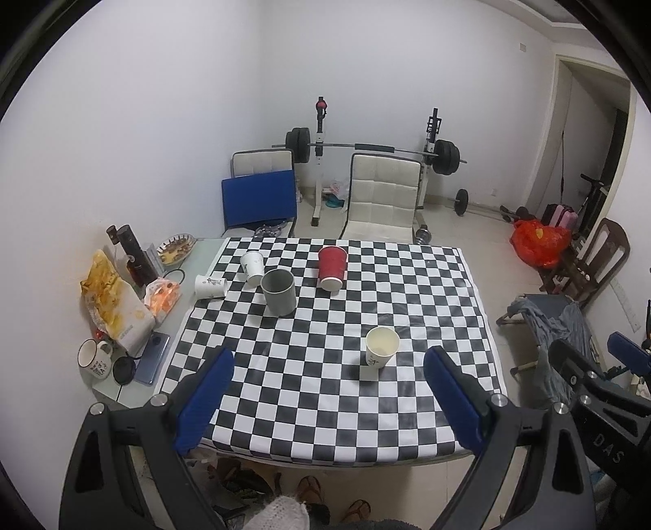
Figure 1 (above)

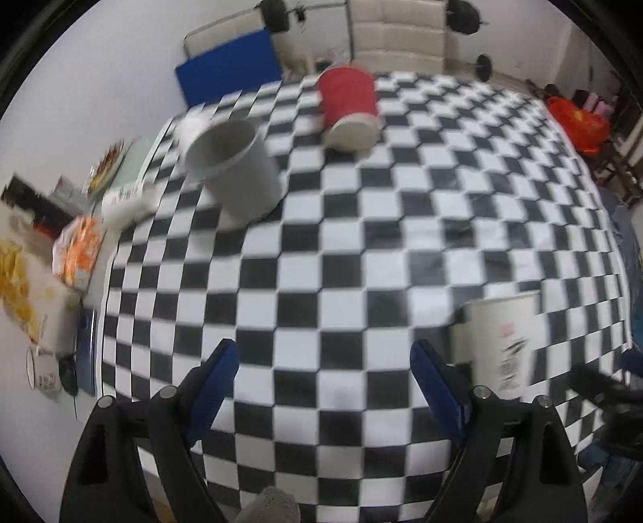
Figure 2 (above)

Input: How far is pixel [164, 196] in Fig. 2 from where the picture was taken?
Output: I'd estimate 0.358 m.
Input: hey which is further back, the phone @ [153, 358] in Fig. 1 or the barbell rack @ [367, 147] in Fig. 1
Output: My answer is the barbell rack.
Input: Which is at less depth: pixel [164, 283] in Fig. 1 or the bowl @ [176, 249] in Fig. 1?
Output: Pixel [164, 283] in Fig. 1, by the look of it.
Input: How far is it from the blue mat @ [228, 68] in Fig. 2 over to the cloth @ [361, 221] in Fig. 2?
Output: I get 1.167 m.
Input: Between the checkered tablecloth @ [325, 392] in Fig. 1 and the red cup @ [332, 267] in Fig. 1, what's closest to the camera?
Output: Going with the checkered tablecloth.
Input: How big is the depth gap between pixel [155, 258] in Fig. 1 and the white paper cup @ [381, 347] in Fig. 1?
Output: 0.128 m more distance.
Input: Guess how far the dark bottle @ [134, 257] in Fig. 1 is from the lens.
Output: Close to 0.571 m.
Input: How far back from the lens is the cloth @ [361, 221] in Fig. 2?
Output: It's about 0.295 m away.
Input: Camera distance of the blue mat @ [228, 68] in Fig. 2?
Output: Looks like 0.822 m.
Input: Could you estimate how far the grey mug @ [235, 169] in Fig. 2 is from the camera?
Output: The camera is 0.222 m from the grey mug @ [235, 169] in Fig. 2.
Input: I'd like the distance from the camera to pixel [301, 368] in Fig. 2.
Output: 0.247 m, roughly.
